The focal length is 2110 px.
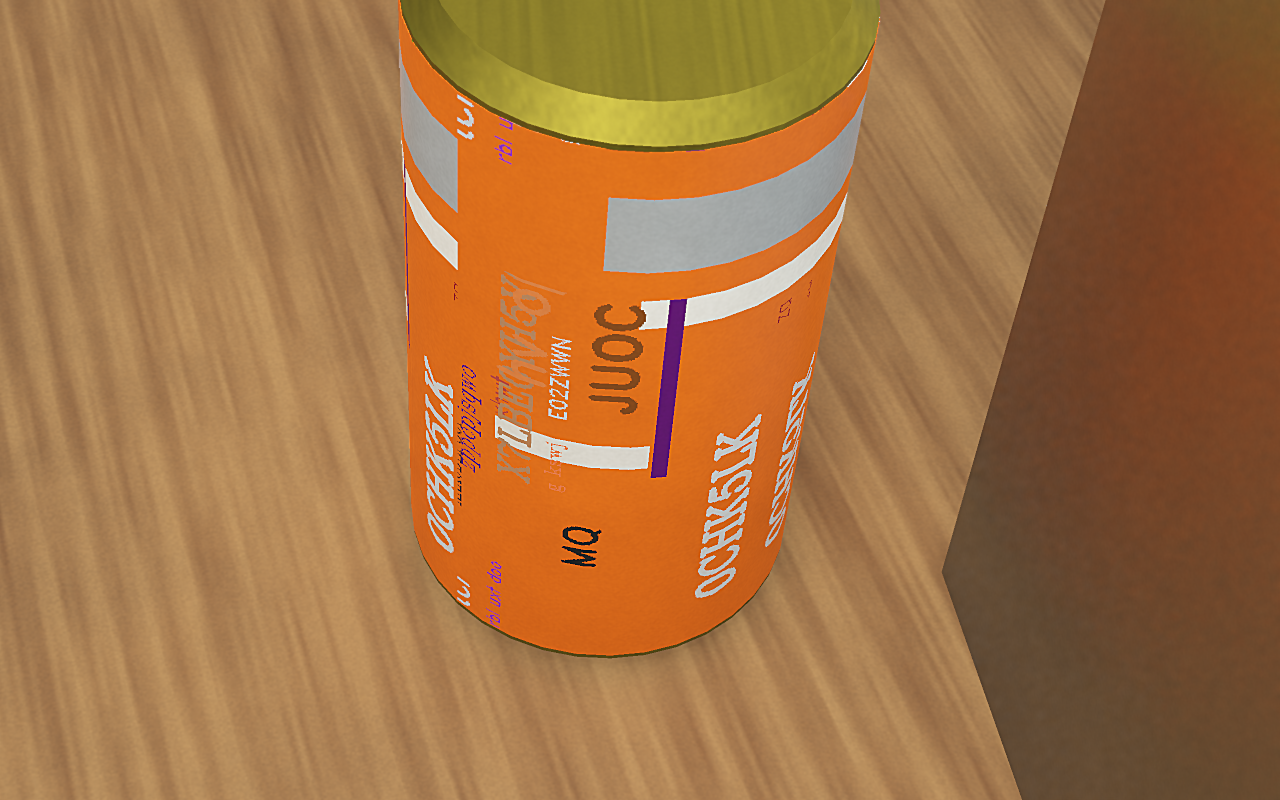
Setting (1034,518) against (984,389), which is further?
(984,389)

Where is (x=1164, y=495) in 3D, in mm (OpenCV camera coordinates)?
(69, 13, 276)

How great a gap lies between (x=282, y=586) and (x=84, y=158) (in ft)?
0.386

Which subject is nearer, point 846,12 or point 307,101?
point 846,12

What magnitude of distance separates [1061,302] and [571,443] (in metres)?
0.074

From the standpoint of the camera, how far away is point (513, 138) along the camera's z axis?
272mm

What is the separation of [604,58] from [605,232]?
23 mm

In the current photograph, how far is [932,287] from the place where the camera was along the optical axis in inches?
16.59

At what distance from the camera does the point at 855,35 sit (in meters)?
0.281

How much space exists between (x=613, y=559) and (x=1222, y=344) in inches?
4.40

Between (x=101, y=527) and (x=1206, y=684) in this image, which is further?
(x=101, y=527)

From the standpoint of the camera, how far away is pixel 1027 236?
43.3 cm

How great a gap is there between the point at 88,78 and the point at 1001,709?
0.234m

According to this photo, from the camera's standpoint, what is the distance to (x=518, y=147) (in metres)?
0.272

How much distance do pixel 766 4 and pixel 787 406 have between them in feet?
0.228

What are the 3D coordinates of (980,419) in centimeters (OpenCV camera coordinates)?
(6.4, 0.4, 39.9)

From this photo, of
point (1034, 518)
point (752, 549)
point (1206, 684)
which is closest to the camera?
point (1206, 684)

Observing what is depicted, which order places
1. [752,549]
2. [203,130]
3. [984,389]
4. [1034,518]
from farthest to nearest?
[203,130] → [984,389] → [752,549] → [1034,518]

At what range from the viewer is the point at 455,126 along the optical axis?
0.278 m

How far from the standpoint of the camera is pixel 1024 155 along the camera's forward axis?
450 mm

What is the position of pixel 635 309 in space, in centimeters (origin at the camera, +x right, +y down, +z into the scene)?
(-0.1, -1.2, 28.9)

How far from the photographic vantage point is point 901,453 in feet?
1.286

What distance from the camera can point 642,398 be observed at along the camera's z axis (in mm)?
303
